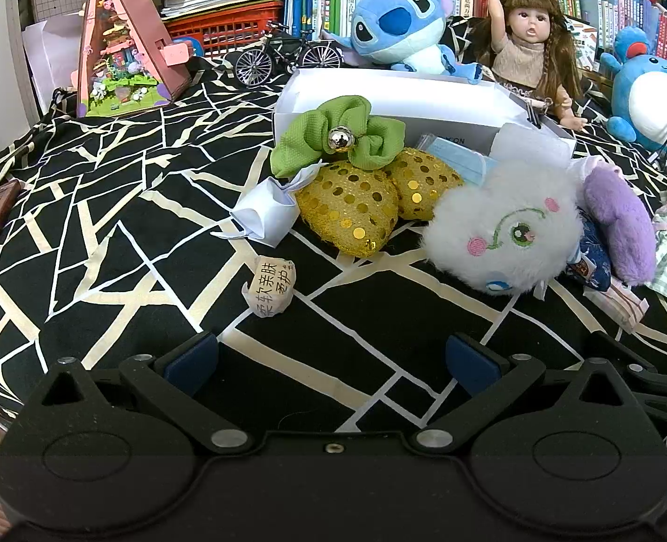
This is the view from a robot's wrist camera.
- What's the distance to the purple plush seen at (622, 224) from the camera position in inches? No need to be exact.
- I'd estimate 6 in.
- Which one is more distant from the lens: the gold sequin strawberries seen at (350, 214) or the black patterned cloth seen at (102, 220)?
- Farther: the black patterned cloth
- How far is the white box seen at (397, 97) from where the picture was taken in inches? No need to be exact.
- Looks like 16 in.
- Range to point (354, 257) in inches? No need to be exact.
- About 8 in.
- Seen from the camera, which is farther off, the white plush seen at (505, 233) or point (267, 156)?
- Point (267, 156) sits farther back.
